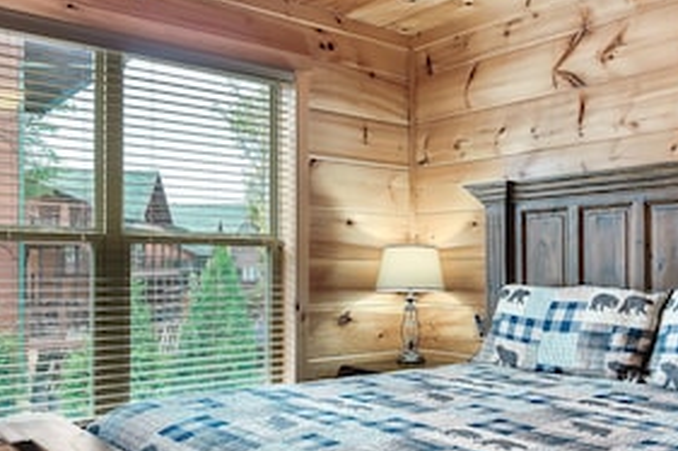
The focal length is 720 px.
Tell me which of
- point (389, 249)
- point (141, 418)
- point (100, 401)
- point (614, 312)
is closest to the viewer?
point (141, 418)

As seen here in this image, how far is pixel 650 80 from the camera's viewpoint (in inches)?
112

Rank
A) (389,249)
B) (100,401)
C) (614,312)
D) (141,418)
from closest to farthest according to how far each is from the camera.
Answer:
(141,418), (614,312), (100,401), (389,249)

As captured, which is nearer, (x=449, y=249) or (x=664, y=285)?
(x=664, y=285)

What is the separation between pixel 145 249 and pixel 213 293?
36 cm

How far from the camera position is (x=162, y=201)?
126 inches

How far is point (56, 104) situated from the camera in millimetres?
2961

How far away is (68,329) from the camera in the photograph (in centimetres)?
294

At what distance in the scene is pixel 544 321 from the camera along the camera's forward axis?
271 cm

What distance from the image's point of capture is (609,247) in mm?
2871

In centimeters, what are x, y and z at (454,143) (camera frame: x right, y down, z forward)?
(62, -43, 373)

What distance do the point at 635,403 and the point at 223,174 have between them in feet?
6.89

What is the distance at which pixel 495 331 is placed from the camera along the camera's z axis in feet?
9.51

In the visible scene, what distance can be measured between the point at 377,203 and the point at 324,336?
76cm

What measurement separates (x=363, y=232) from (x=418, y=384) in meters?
1.48

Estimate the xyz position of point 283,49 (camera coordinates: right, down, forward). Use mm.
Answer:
(-241, -827, 3504)

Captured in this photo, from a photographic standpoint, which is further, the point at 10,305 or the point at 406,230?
the point at 406,230

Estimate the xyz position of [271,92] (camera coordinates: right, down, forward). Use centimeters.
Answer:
(-30, -63, 354)

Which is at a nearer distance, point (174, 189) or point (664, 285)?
point (664, 285)

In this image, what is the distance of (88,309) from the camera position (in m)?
2.99

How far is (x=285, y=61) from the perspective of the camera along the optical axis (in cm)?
351

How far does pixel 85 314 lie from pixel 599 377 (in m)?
1.99

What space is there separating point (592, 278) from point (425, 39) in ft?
5.52
